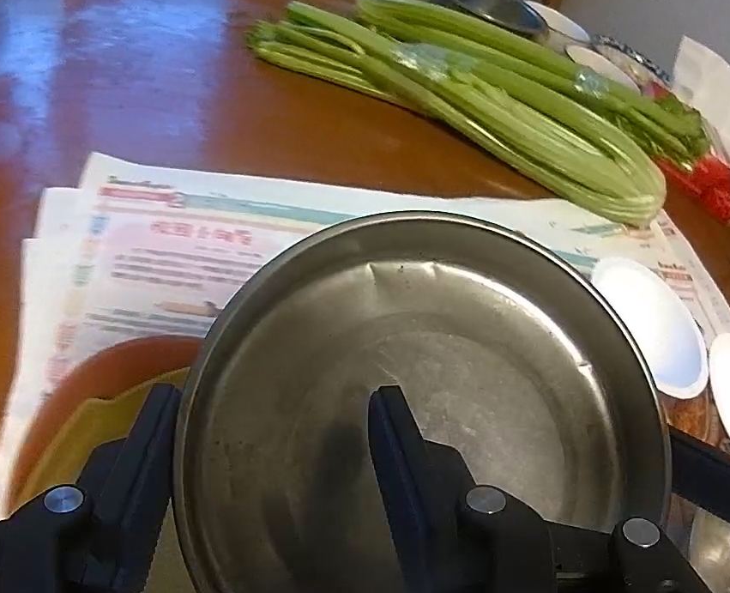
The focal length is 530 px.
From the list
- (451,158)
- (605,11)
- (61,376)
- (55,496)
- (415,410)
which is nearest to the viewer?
(55,496)

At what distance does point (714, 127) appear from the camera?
52.3 cm

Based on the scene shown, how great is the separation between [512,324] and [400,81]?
0.339 metres

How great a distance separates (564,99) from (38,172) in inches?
17.04

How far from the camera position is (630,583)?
0.062m

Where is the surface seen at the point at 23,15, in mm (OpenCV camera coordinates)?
(-341, -287, 401)

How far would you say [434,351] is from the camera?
14.9 centimetres

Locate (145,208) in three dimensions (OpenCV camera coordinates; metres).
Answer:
(-0.135, -0.054, 0.304)

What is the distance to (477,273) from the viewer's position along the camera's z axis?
0.159m

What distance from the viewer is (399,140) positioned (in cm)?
43.2

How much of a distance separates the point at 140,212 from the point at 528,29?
0.496m

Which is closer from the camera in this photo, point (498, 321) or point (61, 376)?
point (498, 321)

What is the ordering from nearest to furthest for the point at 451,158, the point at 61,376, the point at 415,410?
the point at 415,410
the point at 61,376
the point at 451,158

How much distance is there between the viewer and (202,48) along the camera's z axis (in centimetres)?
43.9

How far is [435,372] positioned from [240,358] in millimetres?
54

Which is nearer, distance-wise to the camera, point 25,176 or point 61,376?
point 61,376

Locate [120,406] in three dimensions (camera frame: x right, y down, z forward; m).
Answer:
(-0.101, 0.048, 0.202)

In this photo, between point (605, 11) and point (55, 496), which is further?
point (605, 11)

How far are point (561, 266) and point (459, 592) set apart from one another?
0.363ft

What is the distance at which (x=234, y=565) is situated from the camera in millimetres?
104

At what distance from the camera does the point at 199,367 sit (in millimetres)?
110

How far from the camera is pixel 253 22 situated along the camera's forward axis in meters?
0.498

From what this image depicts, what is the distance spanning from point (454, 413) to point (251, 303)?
63mm
